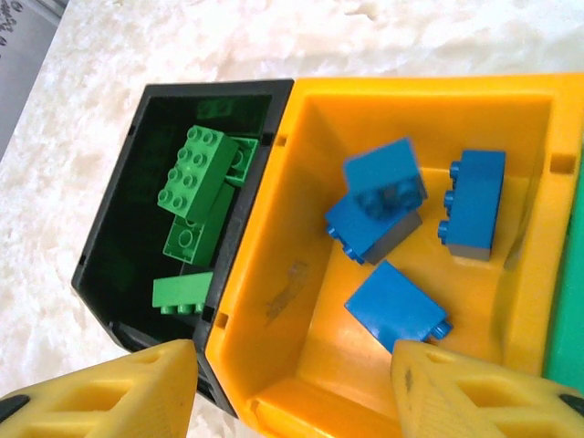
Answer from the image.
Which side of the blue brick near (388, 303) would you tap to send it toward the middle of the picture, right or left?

right

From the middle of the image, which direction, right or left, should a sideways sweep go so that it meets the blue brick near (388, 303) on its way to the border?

right

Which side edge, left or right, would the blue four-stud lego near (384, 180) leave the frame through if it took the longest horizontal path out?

left

